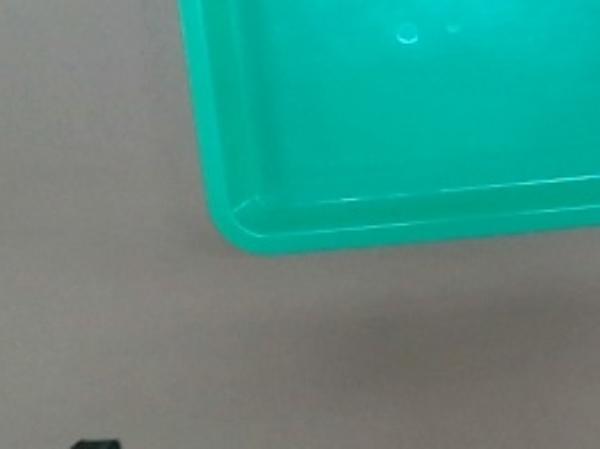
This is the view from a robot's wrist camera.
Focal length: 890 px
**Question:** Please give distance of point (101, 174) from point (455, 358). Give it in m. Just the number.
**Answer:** 0.268

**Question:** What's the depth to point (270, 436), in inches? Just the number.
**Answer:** 25.3

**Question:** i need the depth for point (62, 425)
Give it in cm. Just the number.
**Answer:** 66.9

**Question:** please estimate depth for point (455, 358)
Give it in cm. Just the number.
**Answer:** 60.4

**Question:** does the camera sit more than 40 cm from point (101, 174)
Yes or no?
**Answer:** yes

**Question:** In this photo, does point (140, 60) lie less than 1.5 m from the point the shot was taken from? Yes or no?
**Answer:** yes

